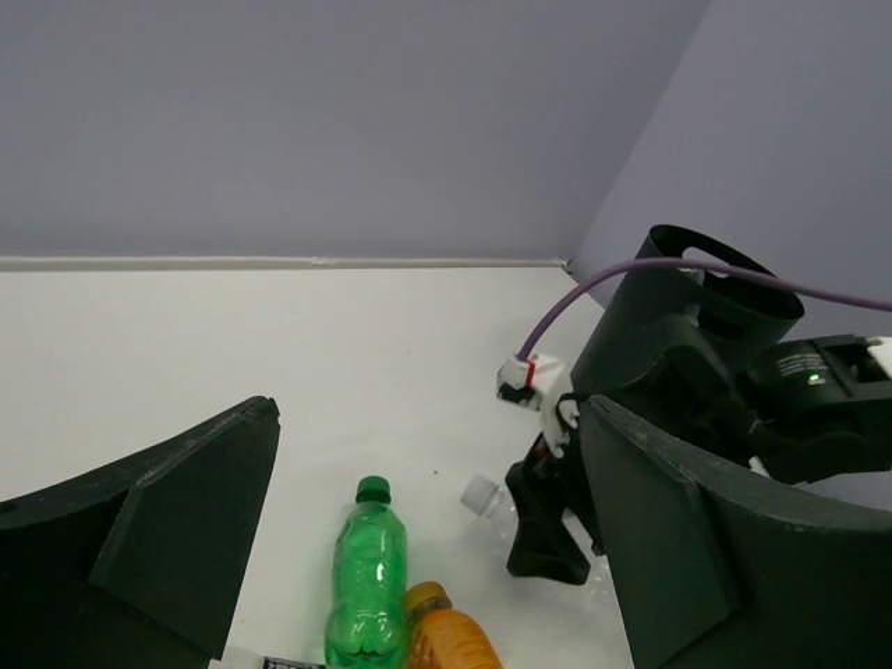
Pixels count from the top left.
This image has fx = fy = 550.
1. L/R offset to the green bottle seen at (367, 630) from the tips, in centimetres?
5.3 centimetres to the left or so.
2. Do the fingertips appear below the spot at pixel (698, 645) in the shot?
No.
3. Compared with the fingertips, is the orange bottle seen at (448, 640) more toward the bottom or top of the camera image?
The orange bottle seen at (448, 640) is closer to the bottom edge than the fingertips.
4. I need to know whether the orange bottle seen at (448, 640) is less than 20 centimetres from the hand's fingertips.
No
